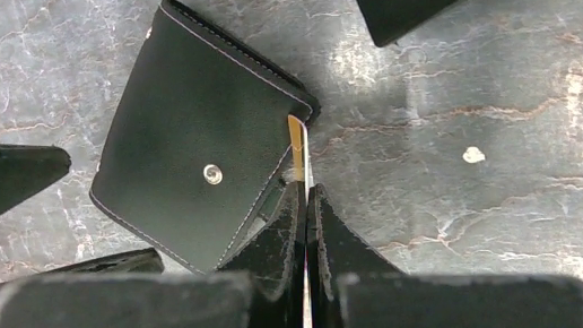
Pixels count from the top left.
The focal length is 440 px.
[INFO] estimated width of the black folding wallet: 8.1 centimetres
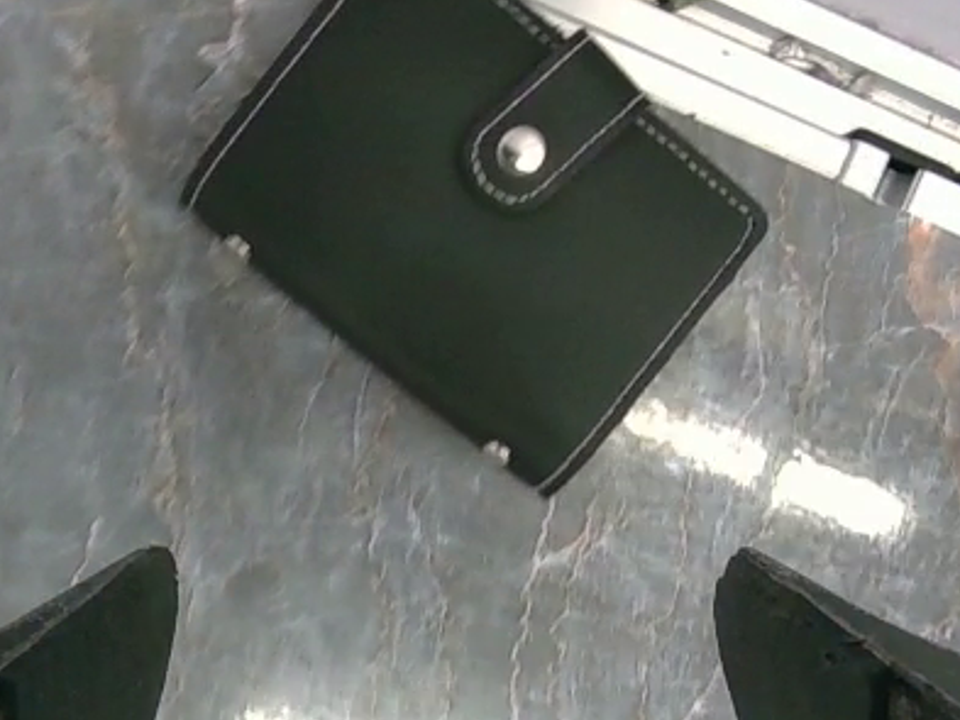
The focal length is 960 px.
[INFO] estimated width of the black snap wallet: 10.4 centimetres
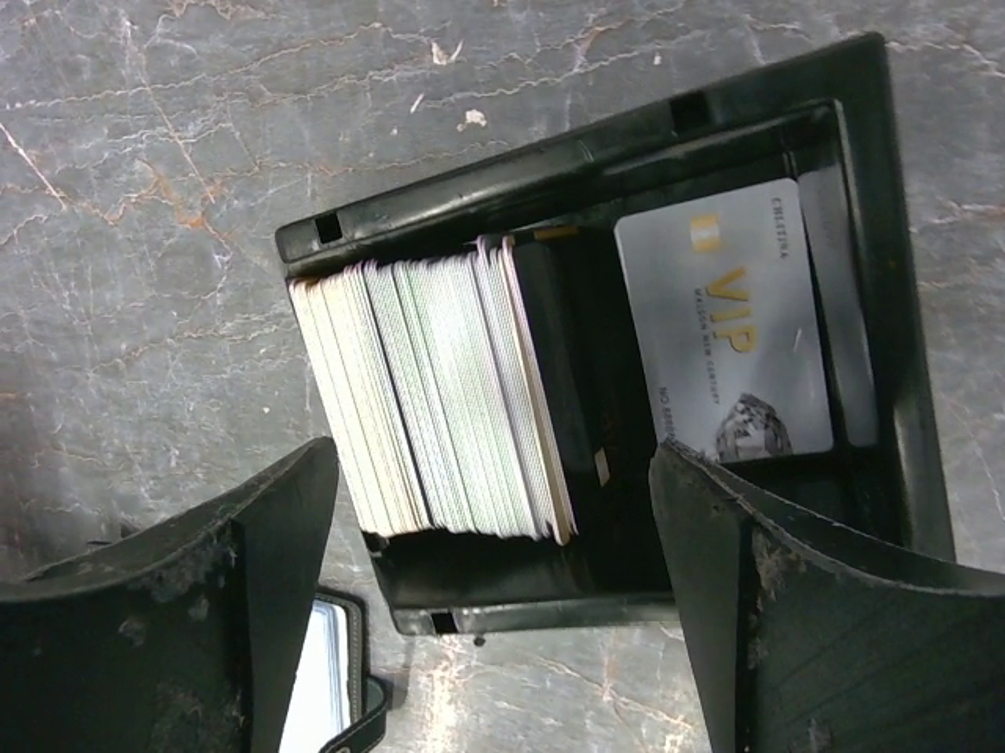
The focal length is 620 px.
[INFO] estimated width of the thin card near <716, 265>: 5.4 centimetres
